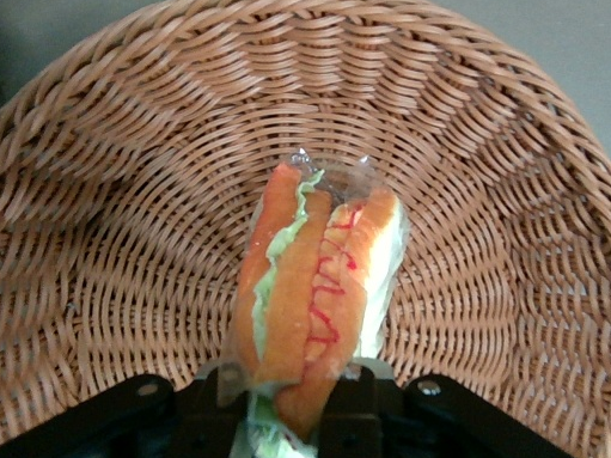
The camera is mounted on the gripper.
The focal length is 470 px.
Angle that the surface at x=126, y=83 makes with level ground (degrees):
58°
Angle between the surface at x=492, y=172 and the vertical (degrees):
31°
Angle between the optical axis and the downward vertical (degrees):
8°
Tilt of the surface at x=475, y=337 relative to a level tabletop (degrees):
5°
